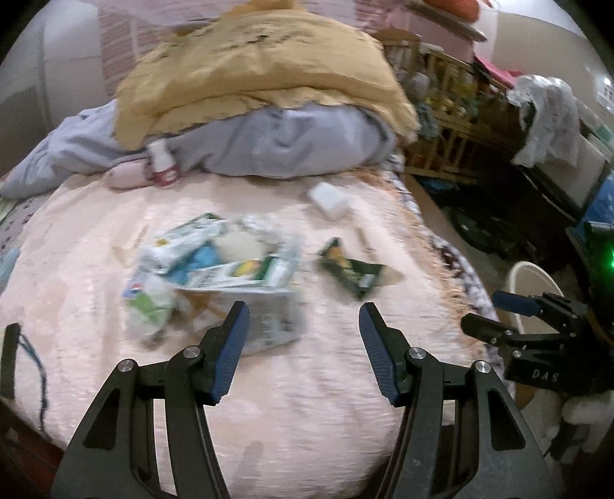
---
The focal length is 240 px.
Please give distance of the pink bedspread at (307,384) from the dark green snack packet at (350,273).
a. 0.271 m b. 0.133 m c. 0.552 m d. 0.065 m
b
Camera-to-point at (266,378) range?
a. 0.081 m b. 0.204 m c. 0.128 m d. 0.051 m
b
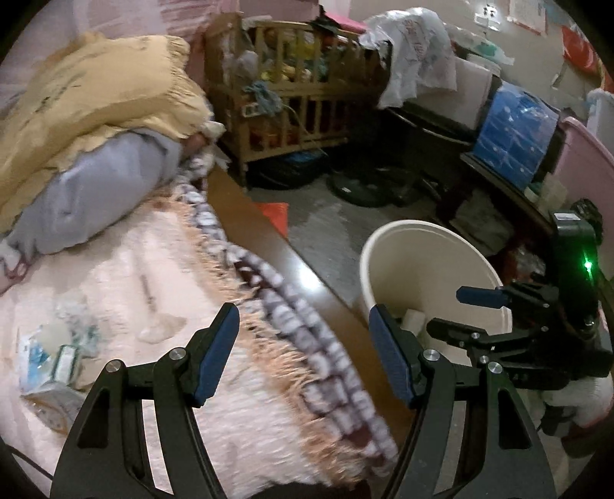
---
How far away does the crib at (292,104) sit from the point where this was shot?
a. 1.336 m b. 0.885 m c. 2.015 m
b
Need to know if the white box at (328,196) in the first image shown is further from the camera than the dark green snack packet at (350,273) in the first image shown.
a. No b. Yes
b
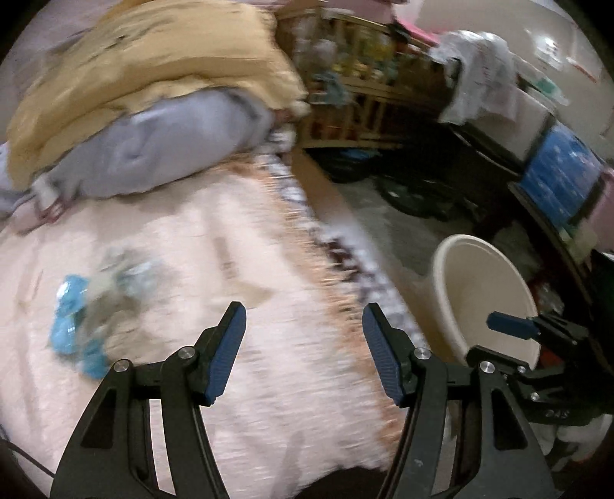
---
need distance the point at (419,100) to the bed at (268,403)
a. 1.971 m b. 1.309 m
b
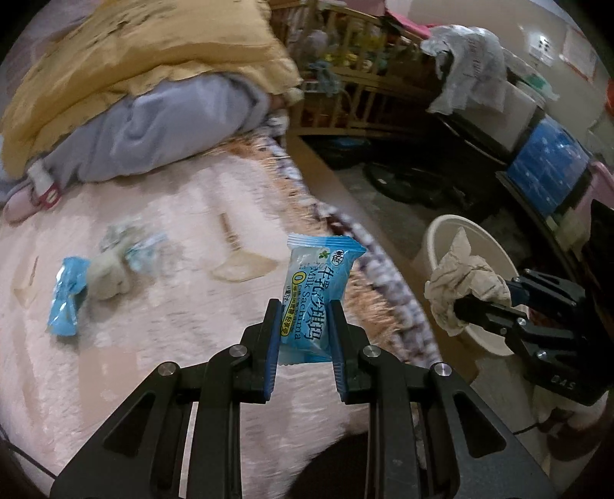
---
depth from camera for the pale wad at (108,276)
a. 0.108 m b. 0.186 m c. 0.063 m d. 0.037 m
b
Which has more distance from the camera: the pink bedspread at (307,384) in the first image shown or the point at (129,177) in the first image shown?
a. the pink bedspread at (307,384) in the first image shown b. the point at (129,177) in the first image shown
b
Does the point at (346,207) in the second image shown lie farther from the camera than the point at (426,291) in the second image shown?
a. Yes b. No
a
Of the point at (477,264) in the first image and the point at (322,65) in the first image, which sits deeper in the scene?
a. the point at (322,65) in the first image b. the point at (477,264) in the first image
b
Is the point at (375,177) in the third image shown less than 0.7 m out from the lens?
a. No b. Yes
a
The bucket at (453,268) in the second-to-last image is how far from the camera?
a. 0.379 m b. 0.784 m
a
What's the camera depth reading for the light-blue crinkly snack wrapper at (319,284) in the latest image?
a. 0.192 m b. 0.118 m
b
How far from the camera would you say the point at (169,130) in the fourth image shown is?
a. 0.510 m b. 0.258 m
b
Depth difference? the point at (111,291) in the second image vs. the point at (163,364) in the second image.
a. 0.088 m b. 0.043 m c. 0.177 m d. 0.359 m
c
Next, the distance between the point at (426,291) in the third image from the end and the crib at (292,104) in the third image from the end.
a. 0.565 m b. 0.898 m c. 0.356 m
b
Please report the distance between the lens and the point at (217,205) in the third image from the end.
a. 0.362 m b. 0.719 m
a
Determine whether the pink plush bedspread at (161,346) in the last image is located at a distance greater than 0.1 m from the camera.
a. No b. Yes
b
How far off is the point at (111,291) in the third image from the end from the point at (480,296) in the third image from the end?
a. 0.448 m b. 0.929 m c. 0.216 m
a
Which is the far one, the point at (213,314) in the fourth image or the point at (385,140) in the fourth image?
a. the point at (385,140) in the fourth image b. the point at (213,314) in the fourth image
a
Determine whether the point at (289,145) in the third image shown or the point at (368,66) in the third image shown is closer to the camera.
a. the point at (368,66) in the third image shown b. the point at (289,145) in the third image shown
b
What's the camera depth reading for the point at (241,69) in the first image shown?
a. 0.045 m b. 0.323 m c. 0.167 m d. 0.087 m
b
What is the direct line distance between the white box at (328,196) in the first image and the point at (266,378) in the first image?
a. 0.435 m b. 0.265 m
b
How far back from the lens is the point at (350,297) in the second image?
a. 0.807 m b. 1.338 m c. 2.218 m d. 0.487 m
a
